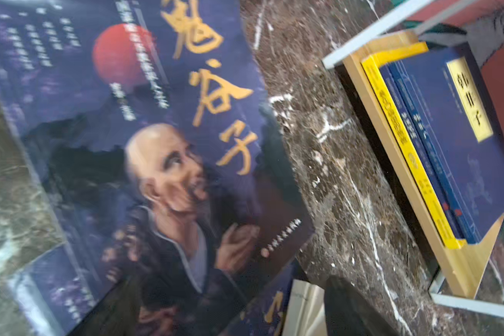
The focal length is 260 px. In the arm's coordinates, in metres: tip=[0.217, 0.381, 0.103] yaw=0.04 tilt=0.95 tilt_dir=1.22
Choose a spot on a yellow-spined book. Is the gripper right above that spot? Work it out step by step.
Yellow-spined book: at (399, 140)
Going straight down, the gripper lands at: (176, 280)
Gap right in the picture ≈ 0.235 m
Gap up in the picture ≈ 0.118 m
Picture right, in the arm's axes = (cos(yaw), sin(yaw)) = (cos(0.04), sin(0.04)) = (0.999, 0.040)
Picture up, in the arm's axes = (-sin(yaw), cos(yaw)) = (-0.040, 0.999)
Move = gap right × picture right + gap up × picture up = 0.235 × (0.999, 0.040) + 0.118 × (-0.040, 0.999) = (0.230, 0.127) m
Target = tip + move = (0.217, 0.381) + (0.230, 0.127) = (0.447, 0.508) m
Length of the move = √(0.230² + 0.127²) = 0.263 m
Lined up (within 0.02 m)? 0.263 ≥ 0.02, so no
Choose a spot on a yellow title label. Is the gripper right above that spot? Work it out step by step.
Yellow title label: at (470, 100)
Going straight down, the gripper lands at: (176, 280)
Gap right in the picture ≈ 0.325 m
Gap up in the picture ≈ 0.168 m
Picture right, in the arm's axes = (cos(yaw), sin(yaw)) = (cos(0.04), sin(0.04)) = (0.999, 0.040)
Picture up, in the arm's axes = (-sin(yaw), cos(yaw)) = (-0.040, 0.999)
Move = gap right × picture right + gap up × picture up = 0.325 × (0.999, 0.040) + 0.168 × (-0.040, 0.999) = (0.318, 0.181) m
Target = tip + move = (0.217, 0.381) + (0.318, 0.181) = (0.535, 0.562) m
Length of the move = √(0.318² + 0.181²) = 0.366 m
Lined up (within 0.02 m)? 0.366 ≥ 0.02, so no
